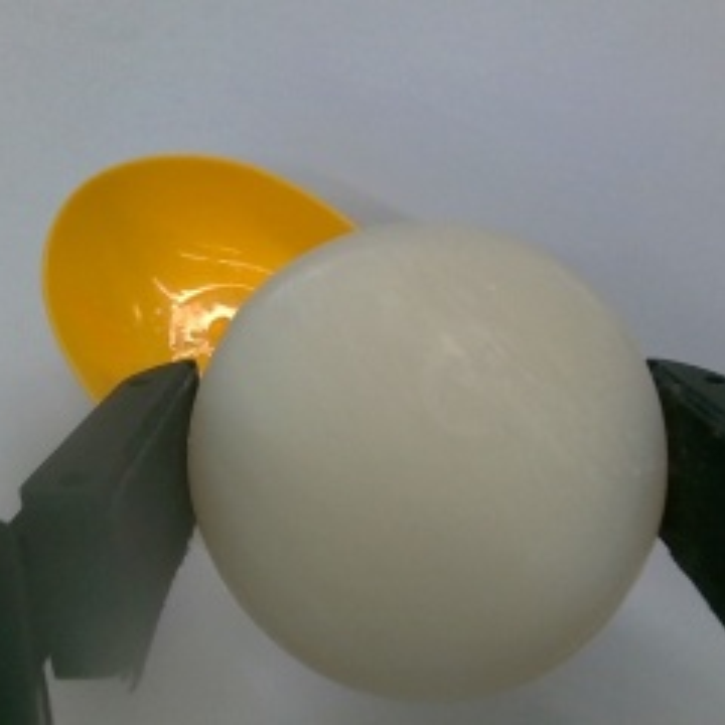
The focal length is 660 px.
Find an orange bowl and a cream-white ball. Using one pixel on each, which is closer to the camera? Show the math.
Orange bowl: at (176, 264), depth ≈ 19.5 cm
Cream-white ball: at (427, 460), depth ≈ 7.9 cm
Comparison: 7.9 < 19.5
Closer to the camera: cream-white ball
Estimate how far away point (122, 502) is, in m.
0.068
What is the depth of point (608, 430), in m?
0.083
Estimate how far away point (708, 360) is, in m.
0.198
